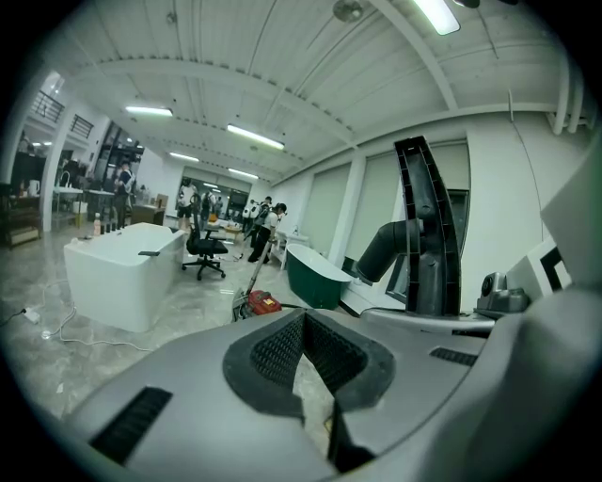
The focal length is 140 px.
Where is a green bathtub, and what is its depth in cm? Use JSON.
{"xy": [314, 279], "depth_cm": 178.4}
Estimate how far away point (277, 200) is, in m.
5.313
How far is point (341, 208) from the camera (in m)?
2.423
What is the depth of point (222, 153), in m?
4.138
